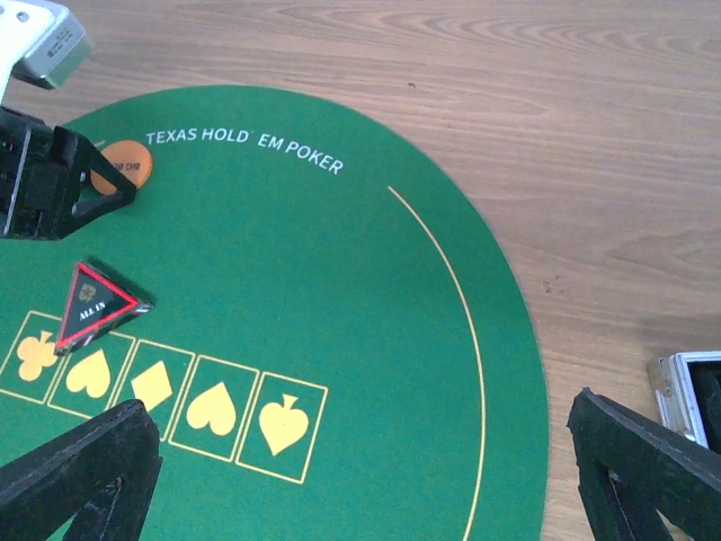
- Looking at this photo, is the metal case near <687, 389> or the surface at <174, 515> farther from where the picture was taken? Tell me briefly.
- It would be the surface at <174, 515>.
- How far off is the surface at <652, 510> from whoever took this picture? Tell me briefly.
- Roughly 79 millimeters.
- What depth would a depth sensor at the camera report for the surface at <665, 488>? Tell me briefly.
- 67 millimeters.
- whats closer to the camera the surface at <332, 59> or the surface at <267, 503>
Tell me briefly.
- The surface at <267, 503>, I think.
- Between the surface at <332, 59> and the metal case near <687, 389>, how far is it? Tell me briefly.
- About 329 millimeters.
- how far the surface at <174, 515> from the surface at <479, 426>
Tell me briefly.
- 184 millimeters
